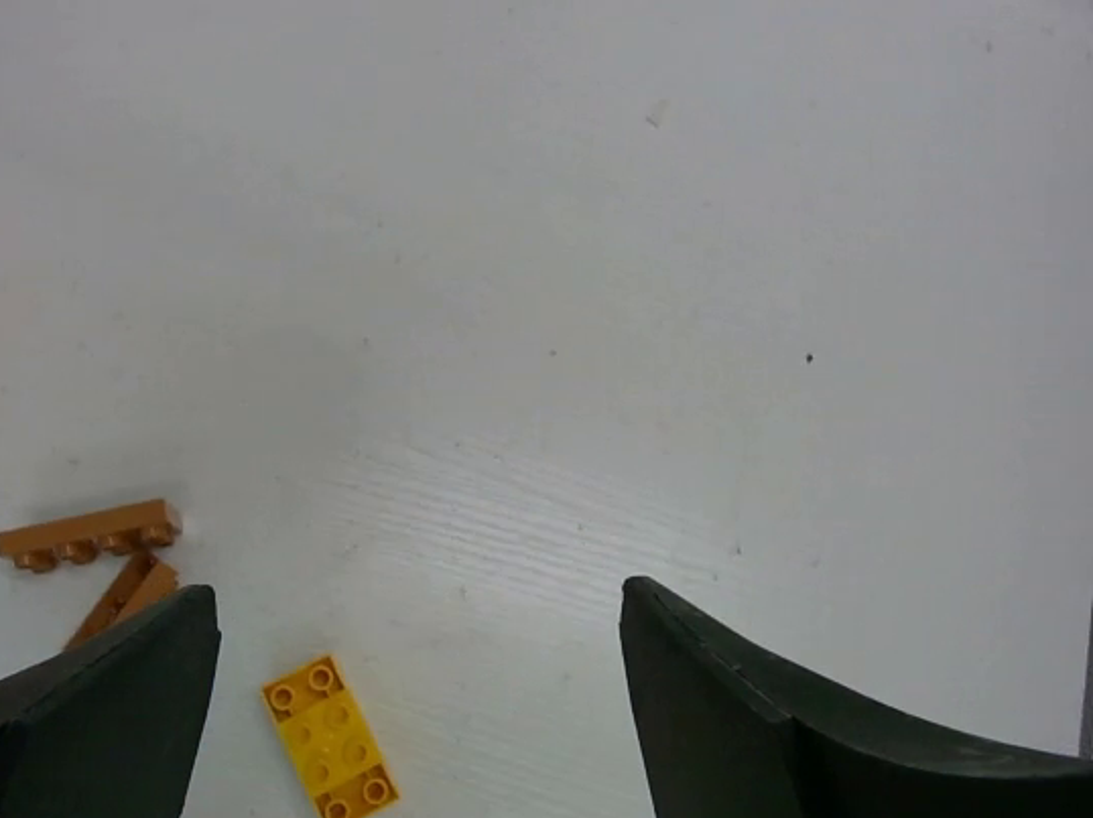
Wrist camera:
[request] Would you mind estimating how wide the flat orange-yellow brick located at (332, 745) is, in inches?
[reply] 1.3 inches, roughly.
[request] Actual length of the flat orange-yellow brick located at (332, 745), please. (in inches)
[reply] It's about 2.4 inches long.
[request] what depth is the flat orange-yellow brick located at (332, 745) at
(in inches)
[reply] The flat orange-yellow brick located at (332, 745) sits about 12.1 inches away.
